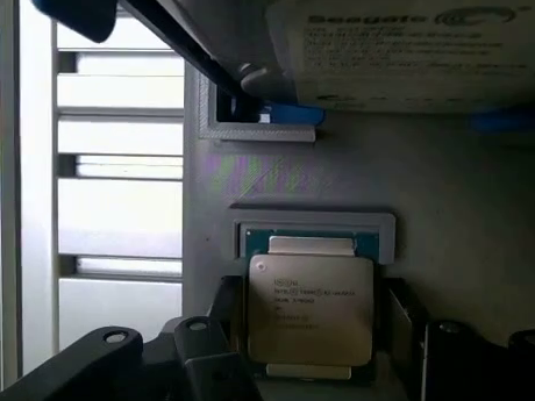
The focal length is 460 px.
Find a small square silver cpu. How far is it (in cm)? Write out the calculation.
Location: (312, 306)
Edges: (309, 364), (311, 255)
Size in the image = √((311 − 309)² + (364 − 255)²) = 109 px
True size ≈ 3.5 cm
Distance = focal length × true size / size in the image = 460 × 3.5 / 109 = 14.8 cm
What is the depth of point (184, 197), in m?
0.164
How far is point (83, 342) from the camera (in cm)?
9.7
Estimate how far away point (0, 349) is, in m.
0.175
